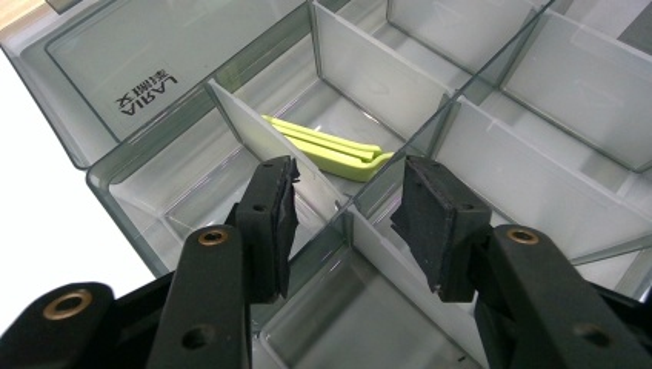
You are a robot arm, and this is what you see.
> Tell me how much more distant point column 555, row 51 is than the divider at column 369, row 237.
Around 0.030 m.
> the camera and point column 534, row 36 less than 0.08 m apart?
No.
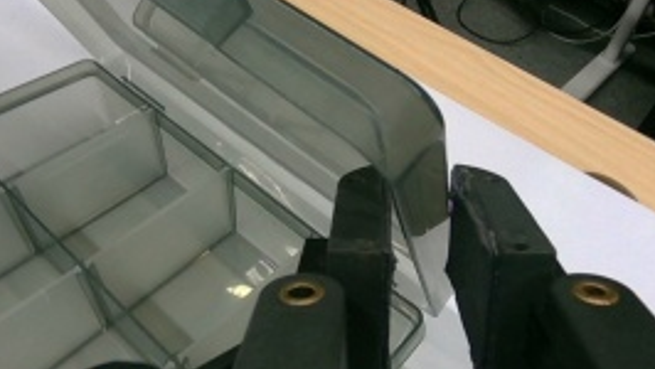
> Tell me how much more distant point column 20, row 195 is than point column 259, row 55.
Around 0.097 m.
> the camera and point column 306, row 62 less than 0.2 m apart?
Yes.
